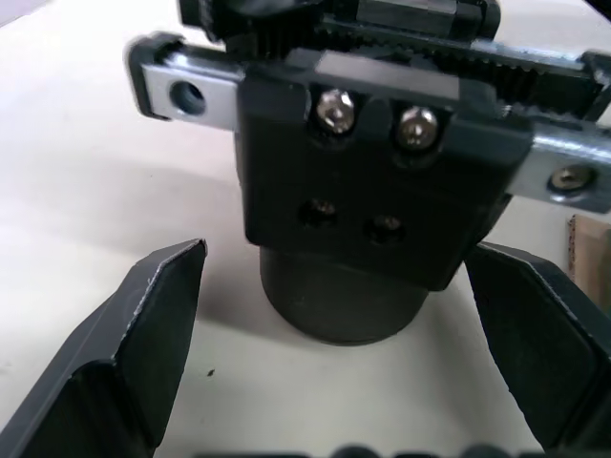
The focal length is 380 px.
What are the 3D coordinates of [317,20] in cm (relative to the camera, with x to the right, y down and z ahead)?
(0.2, -3.6, 6.5)

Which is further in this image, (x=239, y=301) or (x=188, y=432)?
(x=239, y=301)

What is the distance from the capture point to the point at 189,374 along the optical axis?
8.3 cm

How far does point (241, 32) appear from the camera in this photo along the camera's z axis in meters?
0.064

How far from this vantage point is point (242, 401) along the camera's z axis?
80 mm

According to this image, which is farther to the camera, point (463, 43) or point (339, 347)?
point (339, 347)

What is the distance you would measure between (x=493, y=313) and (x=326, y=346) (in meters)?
0.039

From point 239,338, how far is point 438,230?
5.7cm

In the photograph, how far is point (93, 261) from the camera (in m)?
0.102

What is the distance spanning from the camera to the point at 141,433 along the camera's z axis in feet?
0.208

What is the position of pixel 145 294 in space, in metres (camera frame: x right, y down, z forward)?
(-0.028, 0.012, 0.067)

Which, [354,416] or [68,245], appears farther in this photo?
[68,245]

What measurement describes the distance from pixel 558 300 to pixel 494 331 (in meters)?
0.024

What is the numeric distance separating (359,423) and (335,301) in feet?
0.086

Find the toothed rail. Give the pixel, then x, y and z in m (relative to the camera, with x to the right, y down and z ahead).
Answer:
[447, 52], at (0.024, -0.029, 0.063)

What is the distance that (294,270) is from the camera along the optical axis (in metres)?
0.078

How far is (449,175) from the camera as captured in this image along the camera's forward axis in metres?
0.050

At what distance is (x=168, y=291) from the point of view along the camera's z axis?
74 millimetres
